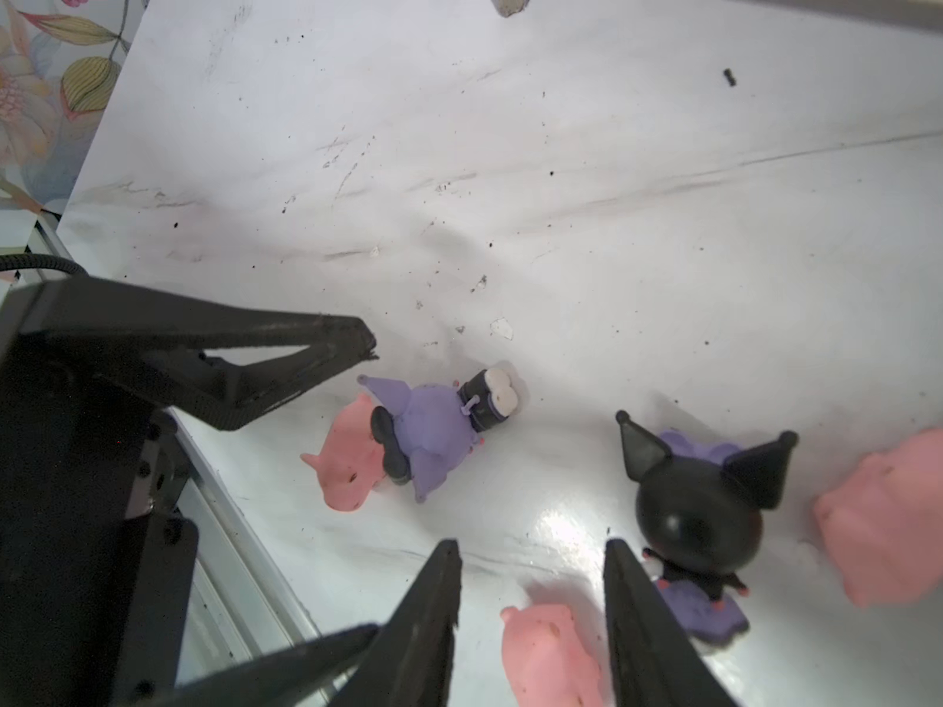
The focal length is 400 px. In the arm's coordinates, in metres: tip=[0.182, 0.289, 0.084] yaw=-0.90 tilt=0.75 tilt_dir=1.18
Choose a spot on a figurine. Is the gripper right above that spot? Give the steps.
Figurine: pixel (429, 420)
Spot straight below the gripper: (596, 497)
Error right in the image ~ -0.059 m
Error up in the image ~ 0.029 m
Image right, in the arm's axes = (cos(yaw), sin(yaw)) = (cos(-0.90), sin(-0.90)) = (0.622, -0.783)
Image up, in the arm's axes = (-sin(yaw), cos(yaw)) = (0.783, 0.622)
Move = error right * image right + error up * image up = -0.059 * (0.622, -0.783) + 0.029 * (0.783, 0.622) = (-0.014, 0.064) m
New position = tip + move = (0.182, 0.289) + (-0.014, 0.064) = (0.168, 0.353) m
Length of the move = sqrt((-0.014)**2 + 0.064**2) = 0.066 m
Lined up (within 0.02 m)? 0.066 >= 0.02, so no
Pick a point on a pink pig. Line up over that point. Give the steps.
Pink pig: pixel (551, 668)
Spot straight below the gripper: (596, 497)
Error right in the image ~ -0.012 m
Error up in the image ~ -0.049 m
Image right, in the arm's axes = (cos(yaw), sin(yaw)) = (cos(-0.90), sin(-0.90)) = (0.622, -0.783)
Image up, in the arm's axes = (-sin(yaw), cos(yaw)) = (0.783, 0.622)
Move = error right * image right + error up * image up = -0.012 * (0.622, -0.783) + (-0.049) * (0.783, 0.622) = (-0.046, -0.021) m
New position = tip + move = (0.182, 0.289) + (-0.046, -0.021) = (0.136, 0.268) m
Length of the move = sqrt((-0.046)**2 + (-0.021)**2) = 0.051 m
Lined up to begin with (within 0.02 m)? 0.051 >= 0.02, so no
